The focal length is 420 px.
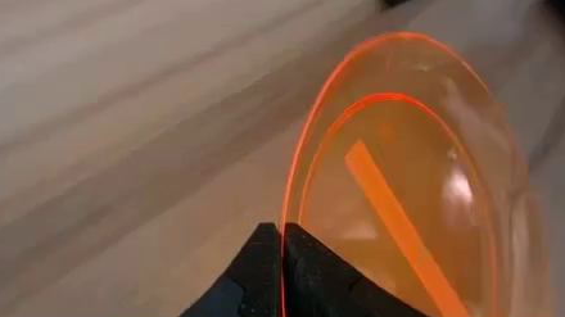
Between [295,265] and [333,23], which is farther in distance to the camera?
[333,23]

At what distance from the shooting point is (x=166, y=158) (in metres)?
0.168

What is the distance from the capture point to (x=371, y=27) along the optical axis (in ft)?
0.883

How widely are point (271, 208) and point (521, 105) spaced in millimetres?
230

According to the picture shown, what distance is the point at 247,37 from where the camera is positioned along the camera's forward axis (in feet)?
0.707

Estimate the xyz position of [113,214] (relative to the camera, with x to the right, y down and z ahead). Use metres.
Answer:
(-0.063, 0.021, 0.150)

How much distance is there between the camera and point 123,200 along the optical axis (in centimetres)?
15.3

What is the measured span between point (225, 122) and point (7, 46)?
93mm

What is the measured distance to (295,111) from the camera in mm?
212

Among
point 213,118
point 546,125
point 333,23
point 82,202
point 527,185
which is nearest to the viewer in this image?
point 82,202

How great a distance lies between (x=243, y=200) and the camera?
0.178 metres

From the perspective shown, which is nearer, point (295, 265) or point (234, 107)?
point (295, 265)

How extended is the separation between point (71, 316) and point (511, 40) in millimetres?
364

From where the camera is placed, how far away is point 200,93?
0.189 metres

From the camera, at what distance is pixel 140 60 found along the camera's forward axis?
0.591 feet

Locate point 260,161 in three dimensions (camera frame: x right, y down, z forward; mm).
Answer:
(-11, 1, 190)

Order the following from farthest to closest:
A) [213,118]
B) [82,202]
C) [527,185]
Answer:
1. [527,185]
2. [213,118]
3. [82,202]

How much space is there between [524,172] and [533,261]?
0.062 metres

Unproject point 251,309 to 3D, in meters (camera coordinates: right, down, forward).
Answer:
(-0.005, 0.023, 0.062)

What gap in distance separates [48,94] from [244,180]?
3.41 inches

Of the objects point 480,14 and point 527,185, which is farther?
point 480,14

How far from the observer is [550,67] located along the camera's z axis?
1.190 feet

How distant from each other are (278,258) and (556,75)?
369mm
